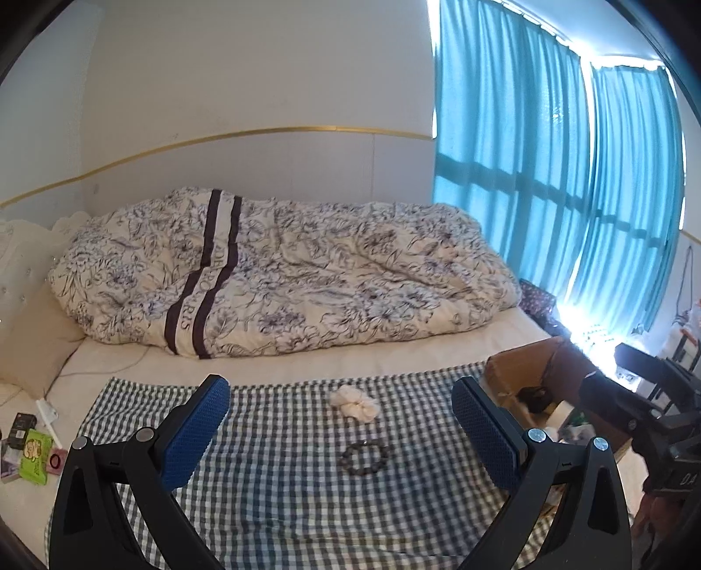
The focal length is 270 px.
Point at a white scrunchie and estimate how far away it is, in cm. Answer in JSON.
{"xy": [353, 404], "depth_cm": 47.6}
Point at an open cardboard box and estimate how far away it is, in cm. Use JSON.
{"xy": [513, 373], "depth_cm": 42.1}
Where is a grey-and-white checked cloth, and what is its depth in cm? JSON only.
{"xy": [272, 491], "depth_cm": 33.2}
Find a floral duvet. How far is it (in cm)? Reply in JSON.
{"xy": [281, 272], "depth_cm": 85.0}
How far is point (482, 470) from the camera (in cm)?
34.8
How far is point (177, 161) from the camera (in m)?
1.040
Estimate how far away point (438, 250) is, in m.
0.826
